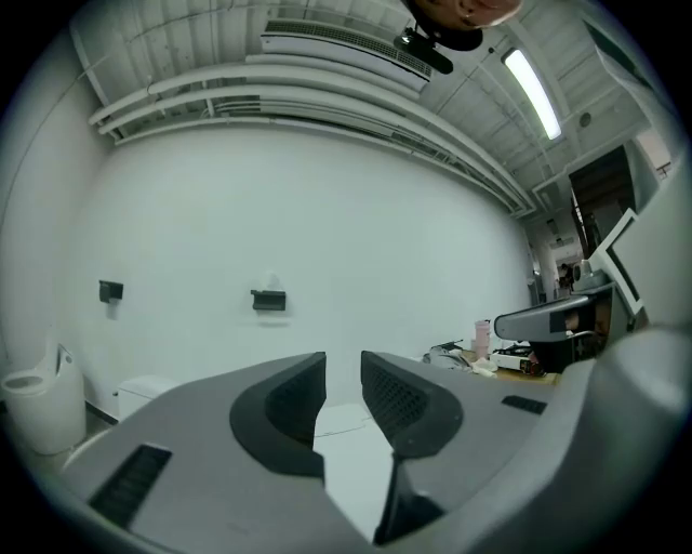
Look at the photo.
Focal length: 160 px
**Question:** Depth reading at the point at (486, 355), in m? Reply in plain English.
**Answer:** Approximately 0.77 m.

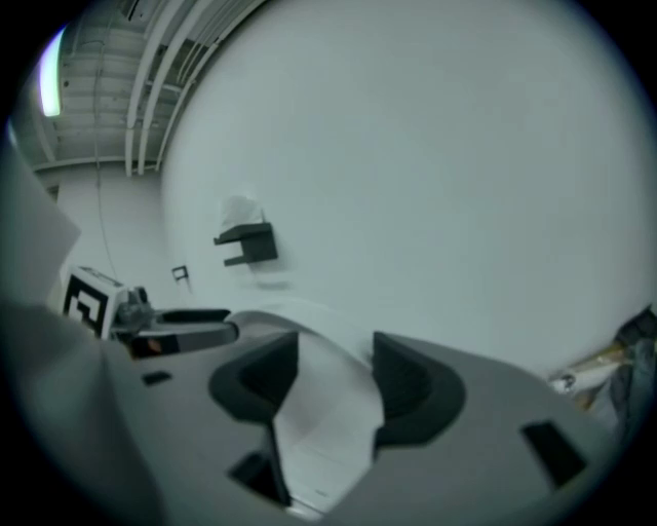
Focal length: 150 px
**Question:** Depth reading at the point at (465, 272), in m? Reply in plain English.
**Answer:** Approximately 0.21 m.

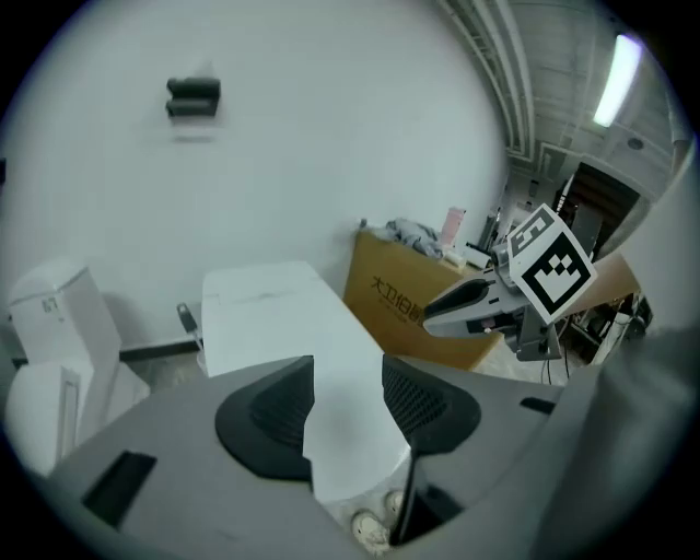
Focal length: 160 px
**Question:** Depth reading at the distant lid at (273, 316), in m? Reply in plain English.
**Answer:** Approximately 0.41 m.

